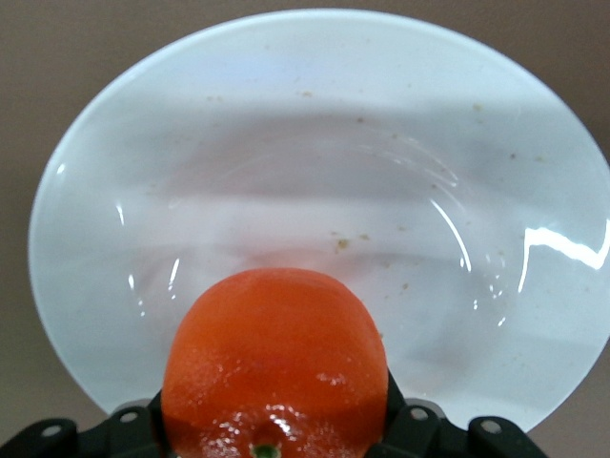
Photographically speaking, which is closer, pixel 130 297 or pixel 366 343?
pixel 366 343

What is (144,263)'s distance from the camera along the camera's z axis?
0.156 meters

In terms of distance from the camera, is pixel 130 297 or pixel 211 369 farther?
pixel 130 297

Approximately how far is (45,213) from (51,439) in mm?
73

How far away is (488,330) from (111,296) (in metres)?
0.167

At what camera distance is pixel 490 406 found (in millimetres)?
179

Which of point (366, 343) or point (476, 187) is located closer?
point (366, 343)

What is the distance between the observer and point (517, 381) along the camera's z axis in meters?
0.170

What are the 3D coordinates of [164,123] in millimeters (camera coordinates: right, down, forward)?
(-48, -36, 122)

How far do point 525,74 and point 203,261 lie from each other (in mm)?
138

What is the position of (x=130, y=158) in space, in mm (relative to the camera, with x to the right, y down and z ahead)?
(-62, -26, 127)

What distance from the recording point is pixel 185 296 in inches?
6.55

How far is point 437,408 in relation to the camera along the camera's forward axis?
115 millimetres

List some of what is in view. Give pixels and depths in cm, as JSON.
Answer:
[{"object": "white plate", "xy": [496, 143], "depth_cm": 12.6}, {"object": "orange", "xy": [274, 358], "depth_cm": 10.6}]

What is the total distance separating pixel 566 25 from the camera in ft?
0.406

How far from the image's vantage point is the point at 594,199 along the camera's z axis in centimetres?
12.6

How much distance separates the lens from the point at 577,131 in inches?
4.59

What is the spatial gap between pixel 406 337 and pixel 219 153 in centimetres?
12.1
